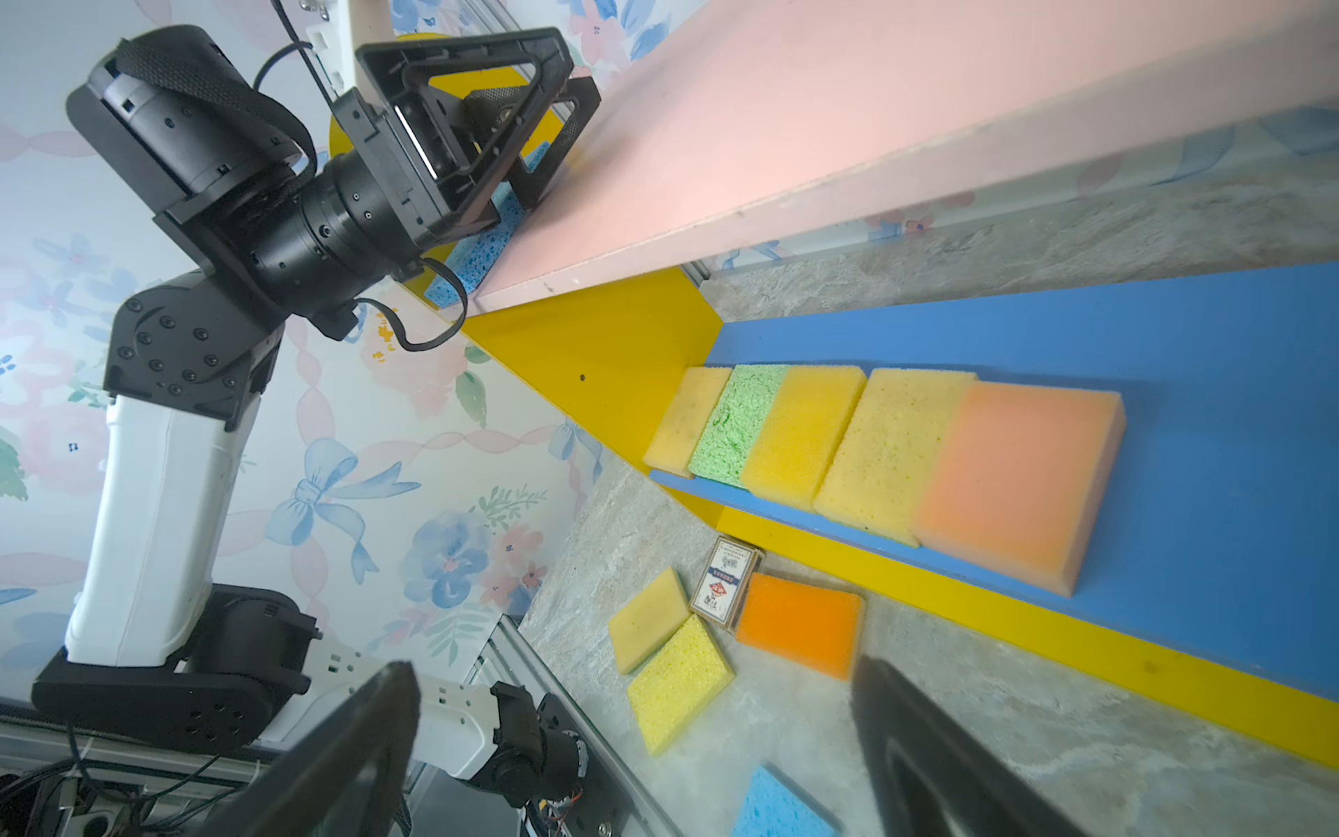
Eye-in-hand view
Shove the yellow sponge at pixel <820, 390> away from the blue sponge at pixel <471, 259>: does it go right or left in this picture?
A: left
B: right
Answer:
B
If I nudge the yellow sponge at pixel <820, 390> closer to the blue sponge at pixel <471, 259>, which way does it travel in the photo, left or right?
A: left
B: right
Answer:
A
